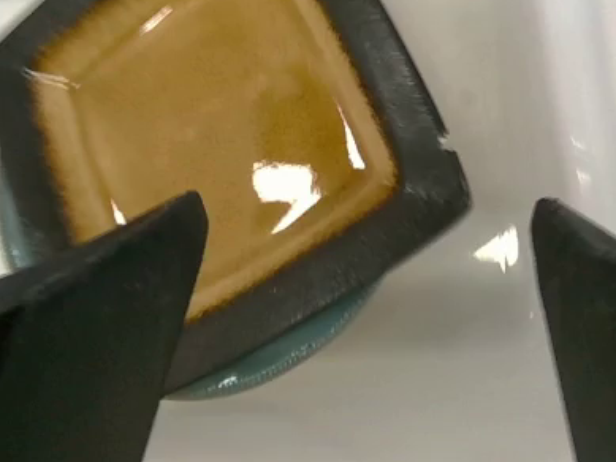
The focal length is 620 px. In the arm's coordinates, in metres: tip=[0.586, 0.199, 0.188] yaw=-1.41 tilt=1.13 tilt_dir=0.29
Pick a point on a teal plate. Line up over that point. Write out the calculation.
Teal plate: at (260, 367)
Where the gripper would land: (435, 238)
Gap right in the picture ≈ -0.078 m
Gap up in the picture ≈ -0.051 m
Picture right, in the arm's axes = (cos(yaw), sin(yaw)) = (cos(-1.41), sin(-1.41)) = (0.160, -0.987)
Picture up, in the arm's axes = (-sin(yaw), cos(yaw)) = (0.987, 0.160)
Move = gap right * picture right + gap up * picture up = -0.078 * (0.160, -0.987) + (-0.051) * (0.987, 0.160) = (-0.063, 0.069) m
New position = tip + move = (0.586, 0.199) + (-0.063, 0.069) = (0.523, 0.268) m
Distance to move = sqrt((-0.063)^2 + 0.069^2) = 0.093 m
Lined up to begin with (within 0.02 m)? 0.093 >= 0.02, so no
